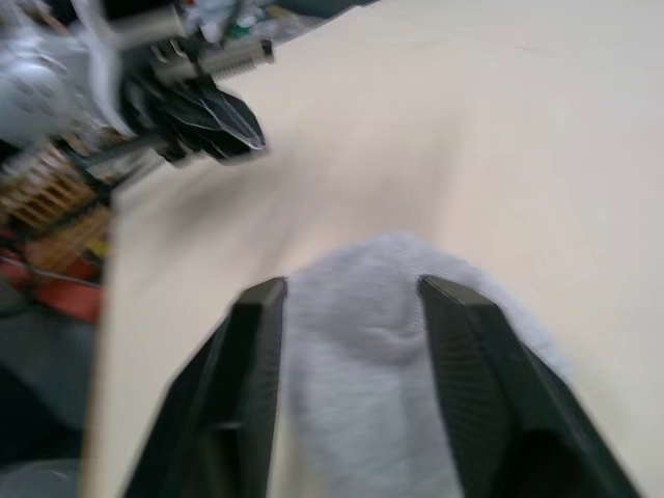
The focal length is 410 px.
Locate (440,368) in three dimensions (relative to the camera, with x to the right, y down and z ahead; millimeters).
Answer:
(24, 27, 88)

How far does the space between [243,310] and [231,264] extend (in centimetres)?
17.4

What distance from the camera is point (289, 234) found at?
9.66 inches

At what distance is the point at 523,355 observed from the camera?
0.065 m

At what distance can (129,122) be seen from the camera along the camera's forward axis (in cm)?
20.4

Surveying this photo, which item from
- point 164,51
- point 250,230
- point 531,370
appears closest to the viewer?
point 531,370

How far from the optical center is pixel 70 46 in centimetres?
24.5

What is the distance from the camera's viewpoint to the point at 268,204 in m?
0.276

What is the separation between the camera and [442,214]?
212 mm

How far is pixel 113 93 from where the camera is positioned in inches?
7.94

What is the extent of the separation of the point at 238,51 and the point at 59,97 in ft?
0.445

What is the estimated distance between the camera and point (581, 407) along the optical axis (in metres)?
0.063

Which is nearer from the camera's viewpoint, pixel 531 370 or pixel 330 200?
pixel 531 370

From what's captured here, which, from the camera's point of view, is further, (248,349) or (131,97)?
(131,97)

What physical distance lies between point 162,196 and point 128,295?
11.0 cm

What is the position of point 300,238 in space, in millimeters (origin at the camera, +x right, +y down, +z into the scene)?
(-19, -4, 239)

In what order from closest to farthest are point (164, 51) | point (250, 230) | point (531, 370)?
point (531, 370), point (164, 51), point (250, 230)

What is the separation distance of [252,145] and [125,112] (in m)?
0.073

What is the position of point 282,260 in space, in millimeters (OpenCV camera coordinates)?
(-28, 9, 229)

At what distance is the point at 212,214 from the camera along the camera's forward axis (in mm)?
292

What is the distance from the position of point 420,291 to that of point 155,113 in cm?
16.5

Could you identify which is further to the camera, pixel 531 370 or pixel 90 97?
pixel 90 97
